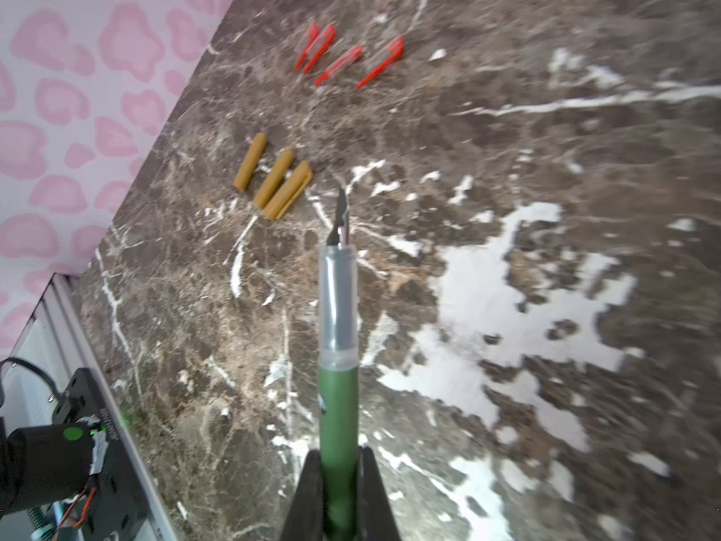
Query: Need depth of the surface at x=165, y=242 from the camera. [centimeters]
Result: approximately 34.3 centimeters
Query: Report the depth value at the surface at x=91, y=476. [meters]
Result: approximately 0.265 meters
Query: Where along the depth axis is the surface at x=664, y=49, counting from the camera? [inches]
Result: approximately 7.2 inches
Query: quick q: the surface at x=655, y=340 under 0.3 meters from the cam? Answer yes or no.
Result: yes
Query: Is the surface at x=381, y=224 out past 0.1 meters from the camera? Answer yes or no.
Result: yes
